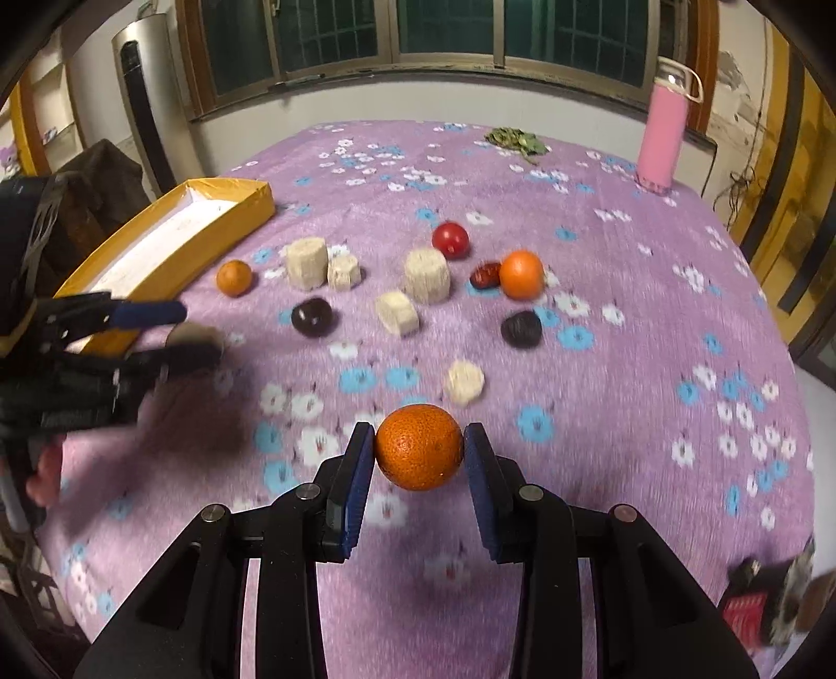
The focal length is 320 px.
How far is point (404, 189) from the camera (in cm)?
33.7
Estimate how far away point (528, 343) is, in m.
0.186
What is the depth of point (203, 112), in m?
1.254
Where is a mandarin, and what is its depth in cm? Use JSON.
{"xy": [419, 439], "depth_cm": 11.0}
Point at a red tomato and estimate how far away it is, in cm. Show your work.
Pixel: (451, 239)
Edges: (437, 227), (466, 254)
Size in the image = sqrt((466 - 437)**2 + (254 - 227)**2) = 40 px
Real size ~ 3.1 cm
Distance = focal length * real size / size in the image = 320 * 3.1 / 40 = 24.8 cm
